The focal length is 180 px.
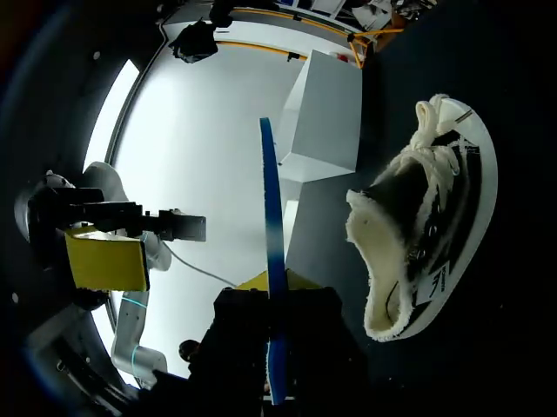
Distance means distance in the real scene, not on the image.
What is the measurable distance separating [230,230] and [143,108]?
5.294 ft

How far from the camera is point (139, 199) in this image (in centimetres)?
140.3

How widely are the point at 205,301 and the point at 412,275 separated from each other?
74.29 inches

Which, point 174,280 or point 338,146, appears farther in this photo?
point 174,280

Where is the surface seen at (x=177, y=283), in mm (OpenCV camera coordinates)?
(-997, 763, 1492)

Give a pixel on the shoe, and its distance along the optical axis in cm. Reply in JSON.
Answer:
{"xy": [427, 216], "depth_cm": 8.8}

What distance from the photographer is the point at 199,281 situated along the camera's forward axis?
4.958 ft

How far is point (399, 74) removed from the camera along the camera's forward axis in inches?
8.38

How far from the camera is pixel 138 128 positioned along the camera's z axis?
1340 millimetres

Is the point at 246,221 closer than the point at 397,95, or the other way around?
the point at 397,95

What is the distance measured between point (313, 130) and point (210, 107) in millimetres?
1500

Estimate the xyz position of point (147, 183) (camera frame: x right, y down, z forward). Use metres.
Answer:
(-1.249, -0.212, 1.406)

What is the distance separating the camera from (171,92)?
134.7cm

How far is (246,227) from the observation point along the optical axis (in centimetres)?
156.4

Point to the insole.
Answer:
[273,226]

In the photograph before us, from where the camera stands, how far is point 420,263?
90 mm

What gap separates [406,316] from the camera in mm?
101

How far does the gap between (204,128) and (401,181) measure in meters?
1.671

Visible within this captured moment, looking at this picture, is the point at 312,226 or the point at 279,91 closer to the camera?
the point at 312,226
